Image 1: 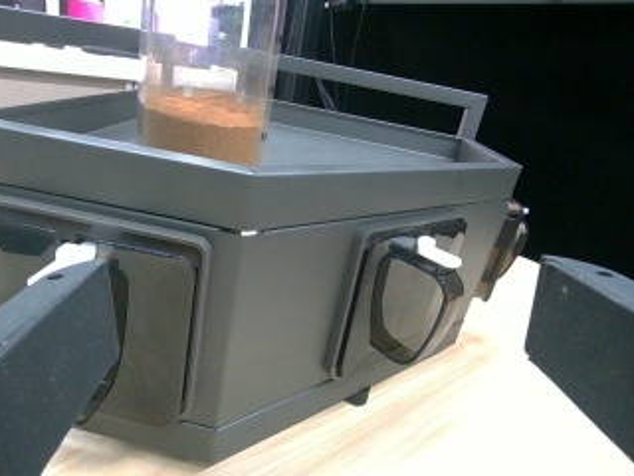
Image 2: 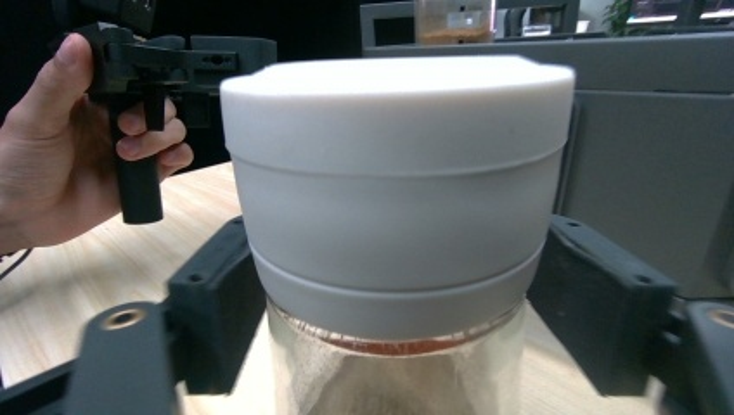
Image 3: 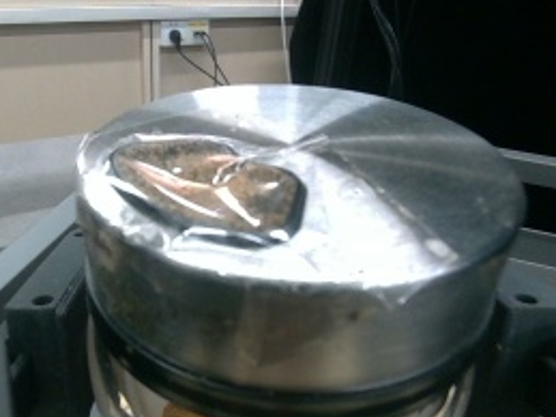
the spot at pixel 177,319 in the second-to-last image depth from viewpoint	6.8 centimeters
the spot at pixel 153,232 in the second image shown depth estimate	31.4 centimeters
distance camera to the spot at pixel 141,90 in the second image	22.3 centimeters
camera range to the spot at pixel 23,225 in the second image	23.0 centimeters
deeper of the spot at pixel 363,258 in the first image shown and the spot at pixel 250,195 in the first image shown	the spot at pixel 363,258 in the first image shown
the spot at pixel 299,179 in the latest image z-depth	7.0 centimeters
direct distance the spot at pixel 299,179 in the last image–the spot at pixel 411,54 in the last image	142.7 centimeters
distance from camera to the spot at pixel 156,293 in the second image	23.5 centimeters
